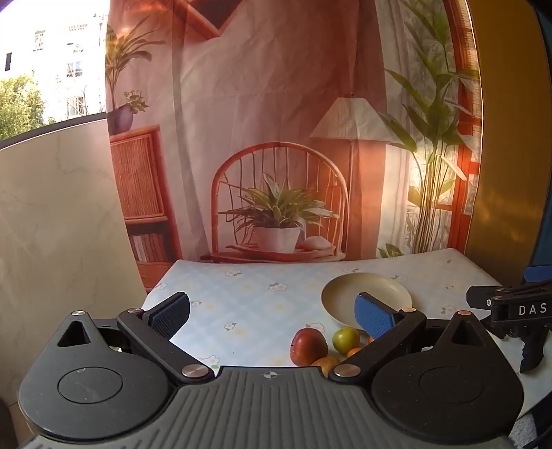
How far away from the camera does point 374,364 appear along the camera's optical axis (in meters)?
0.061

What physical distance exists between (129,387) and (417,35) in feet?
2.929

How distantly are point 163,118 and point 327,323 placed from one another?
70.4 cm

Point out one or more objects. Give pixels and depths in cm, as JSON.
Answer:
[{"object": "red apple", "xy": [308, 346], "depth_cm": 36.7}, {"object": "green fruit", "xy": [345, 340], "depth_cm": 38.5}, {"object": "plate", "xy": [348, 294], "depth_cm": 55.9}, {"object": "light wall panel", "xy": [51, 224], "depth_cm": 72.8}]

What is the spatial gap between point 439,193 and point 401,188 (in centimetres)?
14.8

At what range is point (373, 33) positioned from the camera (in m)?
0.521

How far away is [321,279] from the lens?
63.2cm

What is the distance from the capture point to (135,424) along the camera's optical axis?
36mm

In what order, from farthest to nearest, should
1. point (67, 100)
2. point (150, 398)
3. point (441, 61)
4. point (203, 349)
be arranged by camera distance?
point (67, 100) > point (441, 61) > point (203, 349) > point (150, 398)

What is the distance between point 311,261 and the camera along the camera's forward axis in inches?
32.31

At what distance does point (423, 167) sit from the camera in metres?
0.679

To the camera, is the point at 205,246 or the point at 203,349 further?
the point at 205,246

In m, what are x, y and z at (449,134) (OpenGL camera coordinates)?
(0.557, 0.296, -0.620)

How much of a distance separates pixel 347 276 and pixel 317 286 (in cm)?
7.8

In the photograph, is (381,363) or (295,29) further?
(295,29)

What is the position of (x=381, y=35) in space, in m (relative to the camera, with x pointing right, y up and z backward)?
(0.310, 0.549, -0.521)

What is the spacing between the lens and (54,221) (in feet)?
2.420

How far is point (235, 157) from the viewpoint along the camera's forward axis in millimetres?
711
